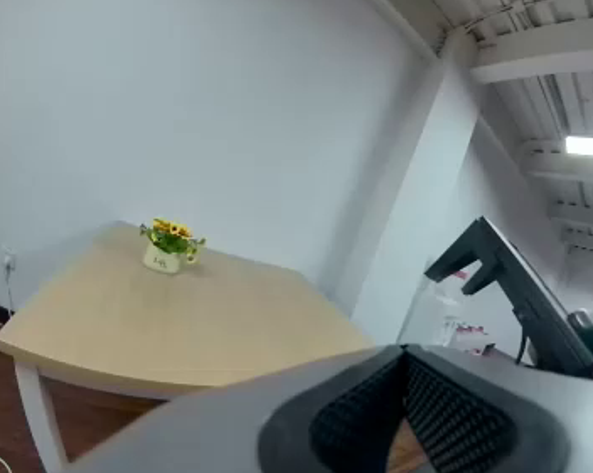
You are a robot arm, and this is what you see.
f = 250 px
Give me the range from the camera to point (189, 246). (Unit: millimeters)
Roughly 842mm.
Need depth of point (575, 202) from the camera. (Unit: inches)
Roughly 94.0in.
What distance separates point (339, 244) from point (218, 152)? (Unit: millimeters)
They're about 872mm apart.
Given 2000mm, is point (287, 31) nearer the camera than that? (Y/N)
Y.
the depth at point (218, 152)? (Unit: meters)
I'd estimate 1.243m.
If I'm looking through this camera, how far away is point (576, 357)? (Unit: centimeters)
That's 11.8cm.
